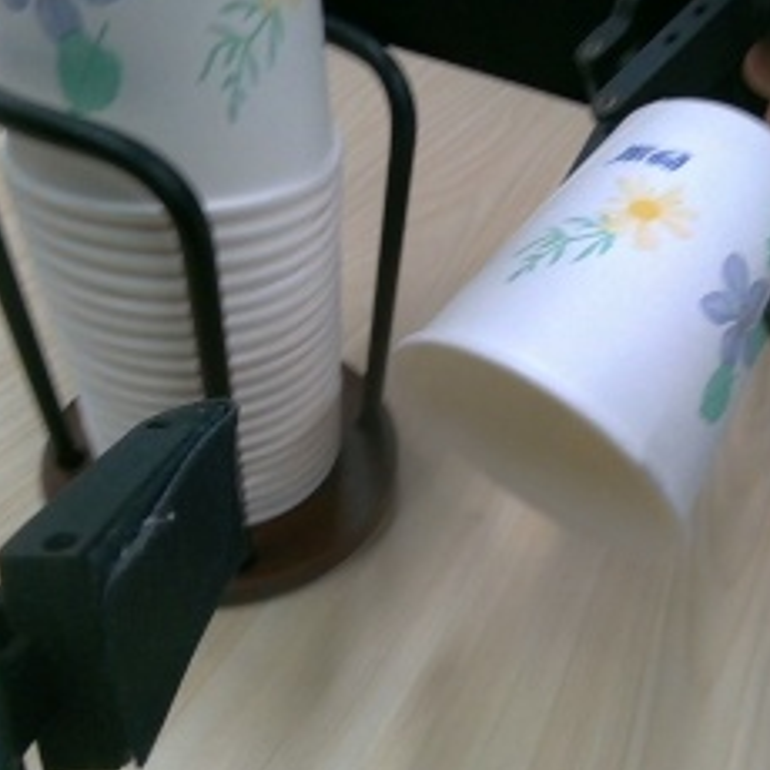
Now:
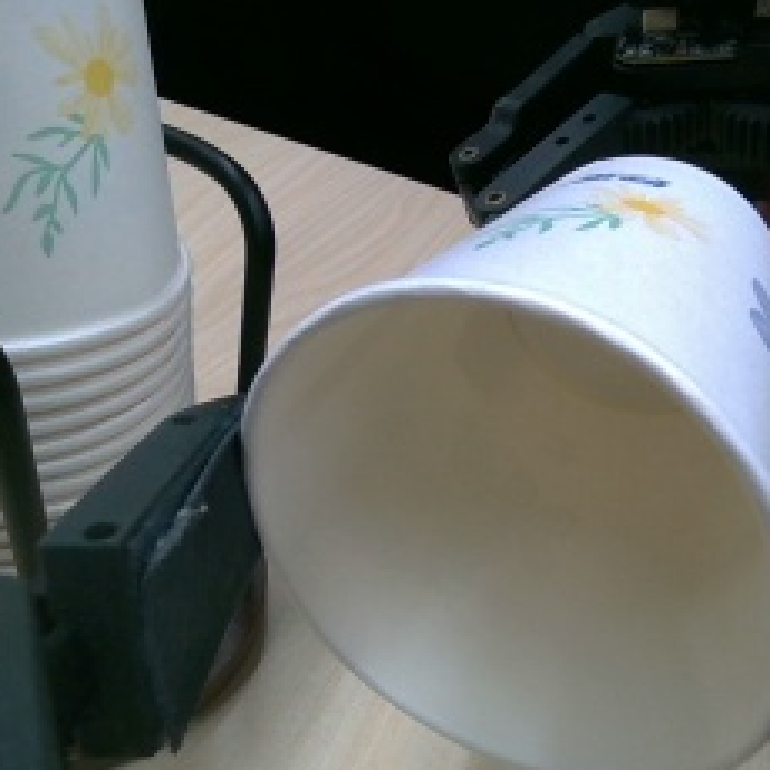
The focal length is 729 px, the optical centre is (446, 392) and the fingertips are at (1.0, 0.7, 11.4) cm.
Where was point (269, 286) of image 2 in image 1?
[408, 173]
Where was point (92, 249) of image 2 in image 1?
[266, 119]
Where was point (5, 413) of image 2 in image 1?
[201, 268]
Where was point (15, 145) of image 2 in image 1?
[210, 17]
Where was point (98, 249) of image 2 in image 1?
[271, 119]
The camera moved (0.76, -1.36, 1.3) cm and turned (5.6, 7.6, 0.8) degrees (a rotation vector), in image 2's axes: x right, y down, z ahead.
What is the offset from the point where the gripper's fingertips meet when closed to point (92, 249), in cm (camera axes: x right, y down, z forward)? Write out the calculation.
Same point in image 1: (266, 119)
Lens distortion: small
Without the rotation = (266, 119) rotated by (-5.6, -7.6, -0.8) degrees = (163, 191)
Disparity in x = 163 − 92 = 71 px
Pixels from centre = 163 − 446 = -283 px
Depth = (focal length × move right − pixels from centre × move ahead) / disparity = (729 × 0.76 − (-283) × 1.3) / 71 = (554.04 − (-367.9)) / 71 = 921.94 / 71 = 13.0 cm
Right of the camera = (x − centre x) × depth / focal length = (92 − 446) × 13.0 / 729 = -6.3 cm
Down from the camera = (y − centre y) × depth / focal length = (249 − 392) × 13.0 / 729 = -2.6 cm
Offset = (right, down, depth) − fingertips = (-6.3, -2.6, 13.0) − (1.0, 0.7, 11.4) = (-7.3, -3.3, 1.6) cm
If I closed now, would that point be between the fingertips? no
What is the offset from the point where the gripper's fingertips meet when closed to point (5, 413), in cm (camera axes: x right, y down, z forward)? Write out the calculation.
Same point in image 1: (201, 268)
Lens distortion: small
Without the rotation = (201, 268) rotated by (-5.6, -7.6, -0.8) degrees = (90, 340)
Disparity in x = 90 − 5 = 85 px
Pixels from centre = 90 − 446 = -356 px
Depth = (focal length × move right − pixels from centre × move ahead) / disparity = (729 × 0.76 − (-356) × 1.3) / 85 = (554.04 − (-462.8)) / 85 = 1016.84 / 85 = 12.0 cm
Right of the camera = (x − centre x) × depth / focal length = (5 − 446) × 12.0 / 729 = -7.3 cm
Down from the camera = (y − centre y) × depth / focal length = (413 − 392) × 12.0 / 729 = 0.3 cm
Offset = (right, down, depth) − fingertips = (-7.3, 0.3, 12.0) − (1.0, 0.7, 11.4) = (-8.3, -0.4, 0.6) cm
If I closed now, would that point be between the fingertips? no
